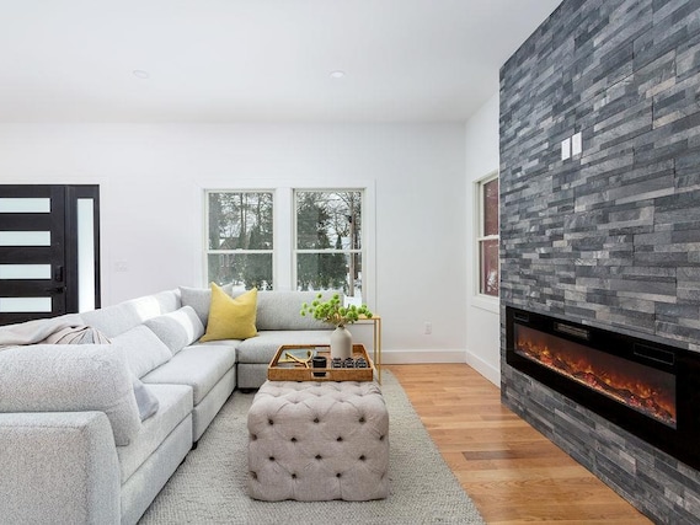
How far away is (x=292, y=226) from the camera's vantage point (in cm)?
482

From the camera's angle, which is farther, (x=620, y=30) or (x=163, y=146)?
(x=163, y=146)

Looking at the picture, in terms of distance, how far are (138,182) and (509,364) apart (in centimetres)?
411

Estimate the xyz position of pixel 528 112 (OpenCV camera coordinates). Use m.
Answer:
(1.24, -1.04, 3.07)

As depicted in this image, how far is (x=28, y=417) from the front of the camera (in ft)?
4.67

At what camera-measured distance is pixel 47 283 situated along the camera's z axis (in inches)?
180

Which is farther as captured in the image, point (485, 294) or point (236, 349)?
point (485, 294)

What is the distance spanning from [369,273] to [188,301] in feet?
6.31

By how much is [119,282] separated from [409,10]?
3.91 metres

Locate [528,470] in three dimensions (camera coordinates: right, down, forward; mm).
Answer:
(975, 1140, 2413)

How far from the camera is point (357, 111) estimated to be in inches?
172

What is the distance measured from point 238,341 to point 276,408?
188 cm

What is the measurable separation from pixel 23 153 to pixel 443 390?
498cm

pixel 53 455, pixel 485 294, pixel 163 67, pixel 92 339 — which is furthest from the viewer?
pixel 485 294

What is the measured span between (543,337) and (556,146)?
1.22 metres

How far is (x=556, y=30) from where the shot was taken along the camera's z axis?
271 centimetres

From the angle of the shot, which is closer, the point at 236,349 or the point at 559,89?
the point at 559,89

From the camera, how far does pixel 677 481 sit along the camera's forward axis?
1870 mm

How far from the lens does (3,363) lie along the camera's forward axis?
150 centimetres

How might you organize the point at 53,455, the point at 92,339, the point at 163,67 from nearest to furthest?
the point at 53,455
the point at 92,339
the point at 163,67

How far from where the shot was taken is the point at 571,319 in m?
2.59

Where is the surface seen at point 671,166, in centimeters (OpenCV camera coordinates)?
(135, -41, 188)

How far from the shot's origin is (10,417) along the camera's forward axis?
1.42 m
